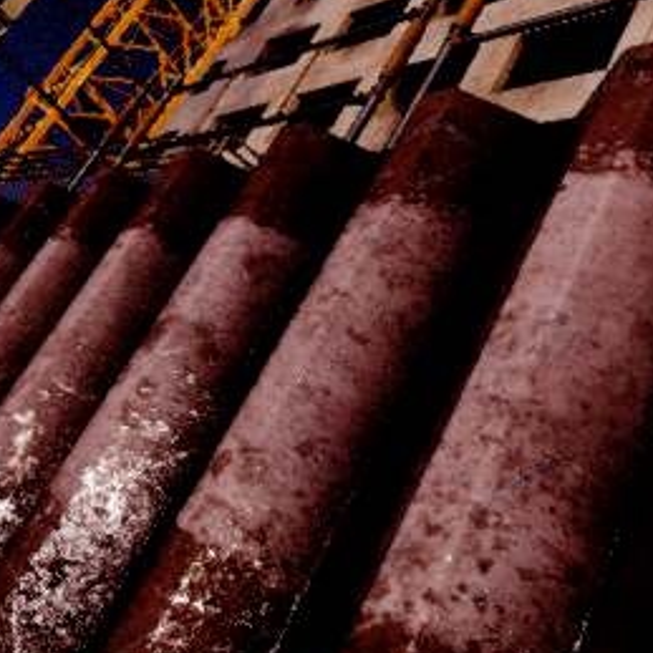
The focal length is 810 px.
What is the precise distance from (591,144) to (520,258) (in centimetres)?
25

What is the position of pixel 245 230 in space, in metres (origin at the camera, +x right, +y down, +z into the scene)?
(-0.22, -0.24, 2.16)

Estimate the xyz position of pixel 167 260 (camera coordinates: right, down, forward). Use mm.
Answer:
(-497, -193, 2483)

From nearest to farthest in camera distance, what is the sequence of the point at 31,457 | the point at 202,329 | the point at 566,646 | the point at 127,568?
the point at 566,646 → the point at 127,568 → the point at 202,329 → the point at 31,457

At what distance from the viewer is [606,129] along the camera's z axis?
1.59 m

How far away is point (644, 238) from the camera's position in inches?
56.9

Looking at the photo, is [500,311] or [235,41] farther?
[235,41]

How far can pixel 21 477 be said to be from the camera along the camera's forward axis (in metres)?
2.13

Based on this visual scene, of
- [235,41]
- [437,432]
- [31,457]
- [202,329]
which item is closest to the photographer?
[437,432]

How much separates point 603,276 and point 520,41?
21605 mm

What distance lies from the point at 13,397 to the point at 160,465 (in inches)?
26.7

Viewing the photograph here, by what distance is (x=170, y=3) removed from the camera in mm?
22627

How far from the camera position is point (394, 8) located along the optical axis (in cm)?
2831

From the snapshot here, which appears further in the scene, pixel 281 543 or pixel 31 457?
pixel 31 457

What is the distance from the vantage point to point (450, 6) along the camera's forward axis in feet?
87.6

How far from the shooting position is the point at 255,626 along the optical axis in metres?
1.40

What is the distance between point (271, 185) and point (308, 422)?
87cm

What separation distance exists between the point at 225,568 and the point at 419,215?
2.88 feet

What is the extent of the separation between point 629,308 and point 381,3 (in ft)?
93.0

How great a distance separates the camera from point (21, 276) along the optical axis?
286 centimetres

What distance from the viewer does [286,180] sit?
7.37 feet

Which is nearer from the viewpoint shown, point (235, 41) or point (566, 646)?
point (566, 646)

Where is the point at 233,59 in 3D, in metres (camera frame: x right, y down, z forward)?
(-3.76, -10.19, 32.26)
